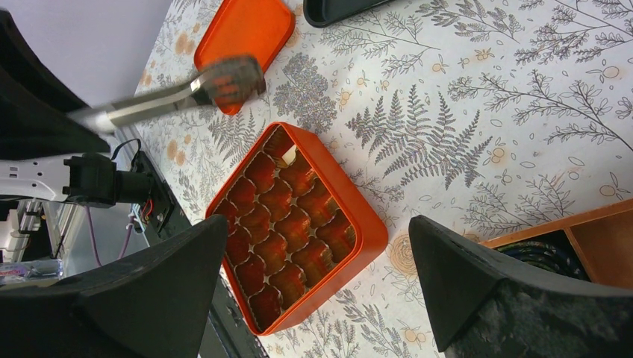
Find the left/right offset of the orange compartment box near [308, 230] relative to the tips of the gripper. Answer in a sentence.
I need to move sideways to line up with the orange compartment box near [308, 230], and the move is 1.2 cm to the left.

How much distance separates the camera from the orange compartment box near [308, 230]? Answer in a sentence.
The orange compartment box near [308, 230] lies at roughly 36.3 cm from the camera.

